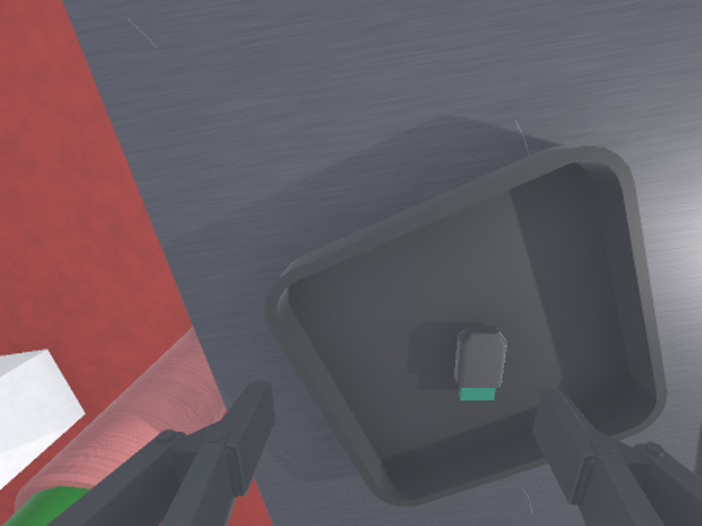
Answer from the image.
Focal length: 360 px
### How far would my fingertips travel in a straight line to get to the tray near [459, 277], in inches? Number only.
3.6

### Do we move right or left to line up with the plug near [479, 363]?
right

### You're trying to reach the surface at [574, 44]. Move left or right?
right

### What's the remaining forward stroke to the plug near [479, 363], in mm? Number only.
66

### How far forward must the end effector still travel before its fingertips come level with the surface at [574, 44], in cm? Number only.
8.6

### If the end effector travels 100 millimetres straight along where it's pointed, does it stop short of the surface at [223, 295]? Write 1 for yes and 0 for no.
0

